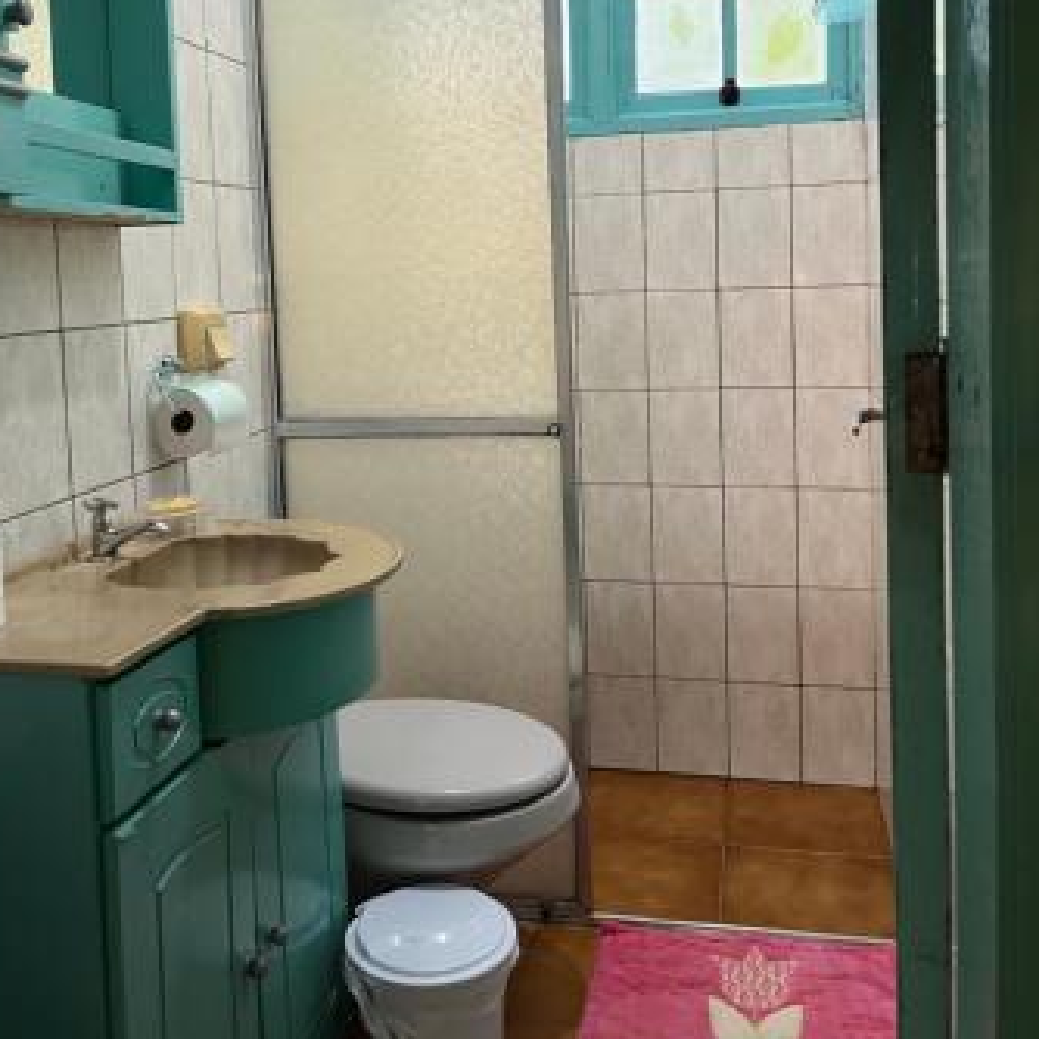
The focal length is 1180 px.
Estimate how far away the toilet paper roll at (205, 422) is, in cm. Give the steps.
Endpoints: (149, 418), (248, 418)
Real size ≈ 16.4 cm
Size in pixels = 248 - 149 = 99 px
Distance = focal length * real size / size in pixels = 1180 * 16.4 / 99 = 195.5 cm
